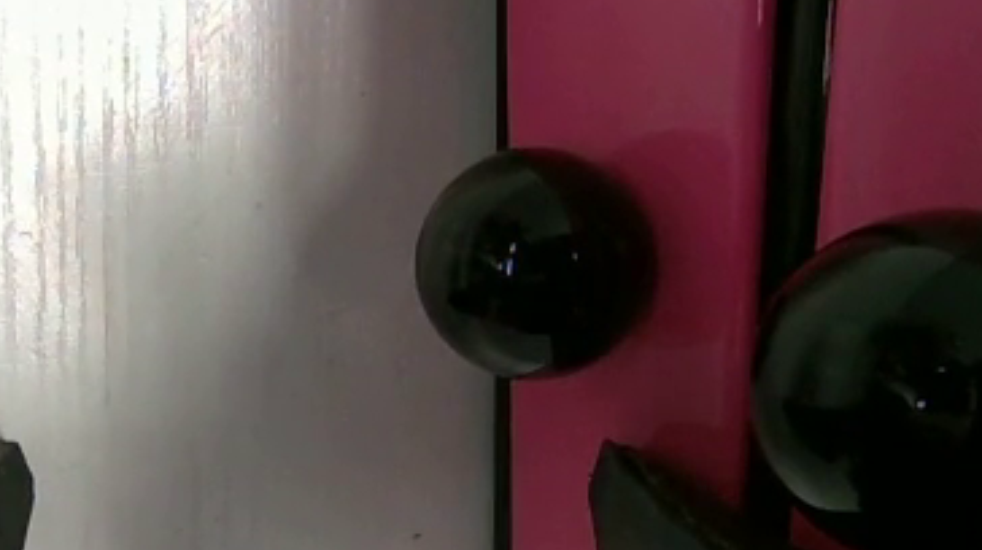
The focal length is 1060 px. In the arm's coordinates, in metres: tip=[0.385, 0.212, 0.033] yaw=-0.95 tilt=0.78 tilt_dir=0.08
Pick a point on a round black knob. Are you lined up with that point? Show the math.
Round black knob: pixel (532, 246)
Spot straight below the gripper: (257, 430)
Gap right in the image ≈ 0.019 m
Gap up in the image ≈ 0.033 m
Image right, in the arm's axes = (cos(yaw), sin(yaw)) = (cos(-0.95), sin(-0.95)) = (0.582, -0.813)
Image up, in the arm's axes = (-sin(yaw), cos(yaw)) = (0.813, 0.582)
Move = gap right × image right + gap up × image up = 0.019 × (0.582, -0.813) + 0.033 × (0.813, 0.582) = (0.038, 0.004) m
New position = tip + move = (0.385, 0.212) + (0.038, 0.004) = (0.423, 0.216) m
Length of the move = √(0.038² + 0.004²) = 0.038 m
Lined up (within 0.02 m)? 0.038 ≥ 0.02, so no
